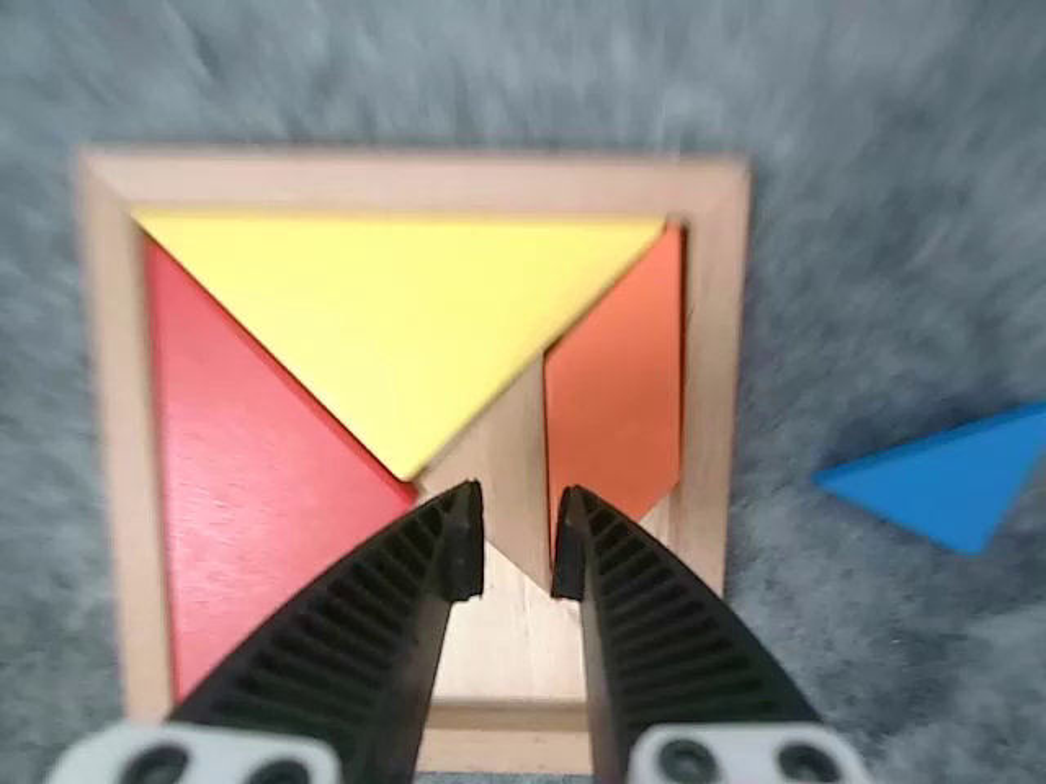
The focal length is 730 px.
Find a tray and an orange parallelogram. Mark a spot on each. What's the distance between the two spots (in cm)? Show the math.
Tray: at (718, 343), depth ≈ 13.8 cm
Orange parallelogram: at (612, 410), depth ≈ 13.9 cm
Offset across the image ≈ 2.3 cm
Depth offset = 13.9 − 13.8 = 0.1 cm
Distance = √(offset across the image² + depth offset²) = √(2.3² + 0.1²) = 2.3 cm
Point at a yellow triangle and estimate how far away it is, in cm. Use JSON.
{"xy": [401, 317], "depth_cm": 13.7}
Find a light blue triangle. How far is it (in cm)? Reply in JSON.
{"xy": [948, 479], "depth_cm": 14.4}
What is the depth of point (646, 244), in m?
0.134
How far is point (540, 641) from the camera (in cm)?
15.7
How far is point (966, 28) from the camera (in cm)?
13.5
